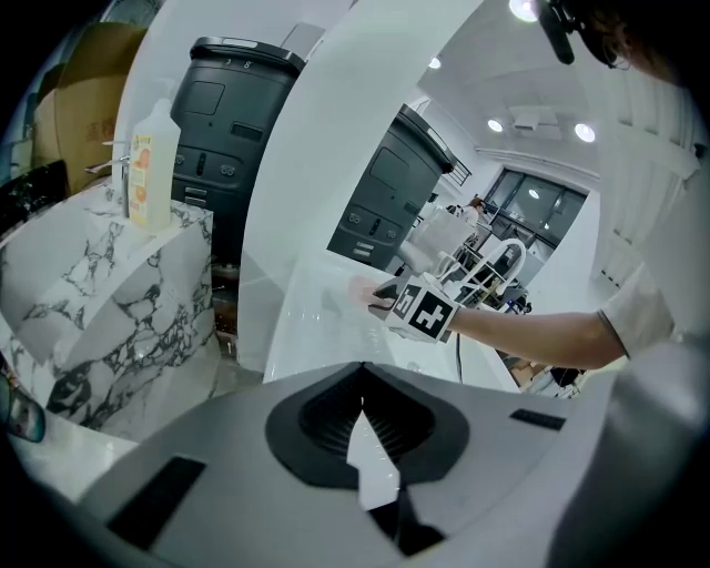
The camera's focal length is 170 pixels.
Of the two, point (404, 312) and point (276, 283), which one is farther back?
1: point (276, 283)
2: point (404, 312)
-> 1
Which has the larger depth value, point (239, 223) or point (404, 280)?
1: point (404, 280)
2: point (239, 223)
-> 2
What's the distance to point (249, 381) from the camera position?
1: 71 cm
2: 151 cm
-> 1
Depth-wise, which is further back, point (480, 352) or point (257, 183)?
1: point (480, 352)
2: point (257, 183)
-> 1
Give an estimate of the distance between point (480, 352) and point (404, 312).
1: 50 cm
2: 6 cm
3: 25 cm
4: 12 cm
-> 1
